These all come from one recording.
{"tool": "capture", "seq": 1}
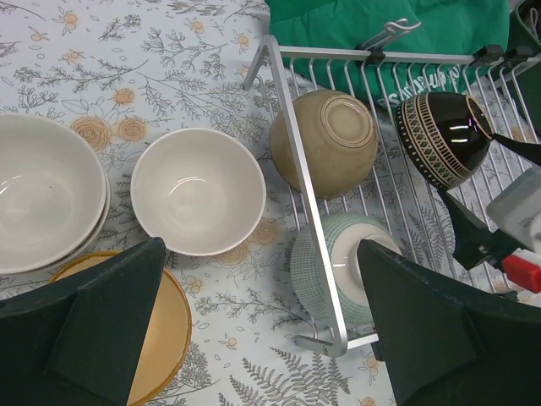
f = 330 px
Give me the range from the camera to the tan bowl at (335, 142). 0.289m.
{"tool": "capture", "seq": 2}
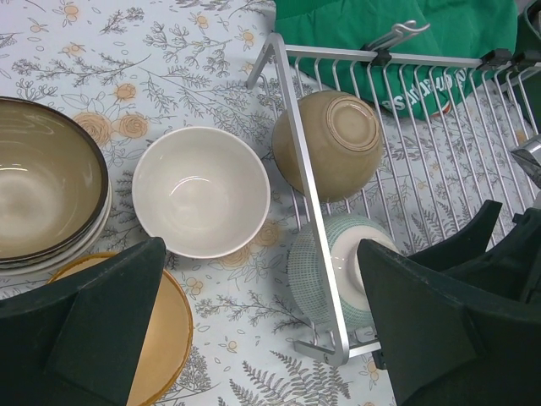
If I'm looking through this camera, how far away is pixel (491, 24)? 0.461m.
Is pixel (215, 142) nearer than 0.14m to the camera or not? Nope.
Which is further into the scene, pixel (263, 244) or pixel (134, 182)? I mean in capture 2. Pixel (263, 244).
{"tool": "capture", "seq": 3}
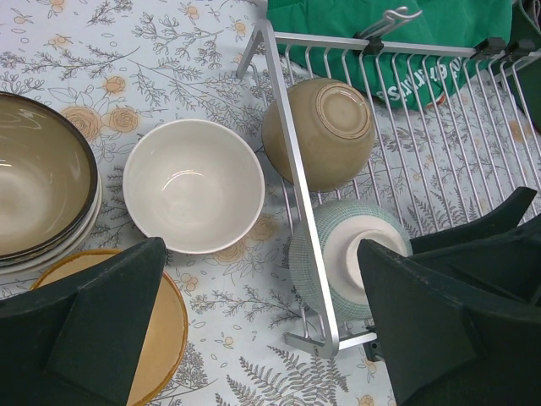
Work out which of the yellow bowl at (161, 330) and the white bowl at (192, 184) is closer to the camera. The yellow bowl.
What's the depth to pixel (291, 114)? 0.277m.
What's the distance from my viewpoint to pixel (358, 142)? 0.283m.
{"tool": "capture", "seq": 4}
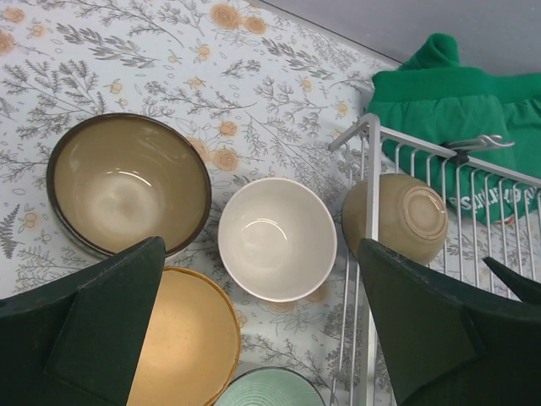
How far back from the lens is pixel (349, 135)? 0.384m.
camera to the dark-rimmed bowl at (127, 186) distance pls 0.274m.
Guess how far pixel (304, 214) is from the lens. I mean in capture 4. 0.341m.
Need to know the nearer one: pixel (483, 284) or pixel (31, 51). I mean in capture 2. Pixel (483, 284).
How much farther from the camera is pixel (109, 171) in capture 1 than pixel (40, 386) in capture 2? 0.258m.
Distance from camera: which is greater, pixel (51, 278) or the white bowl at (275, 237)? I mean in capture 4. The white bowl at (275, 237).
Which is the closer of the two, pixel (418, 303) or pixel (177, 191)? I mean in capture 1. Pixel (418, 303).
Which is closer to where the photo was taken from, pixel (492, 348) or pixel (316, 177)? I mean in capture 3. Pixel (492, 348).
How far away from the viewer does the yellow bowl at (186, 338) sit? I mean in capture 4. 0.307m.
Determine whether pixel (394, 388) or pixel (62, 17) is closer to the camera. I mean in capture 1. Pixel (394, 388).
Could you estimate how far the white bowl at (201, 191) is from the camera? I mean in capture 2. 0.331m.
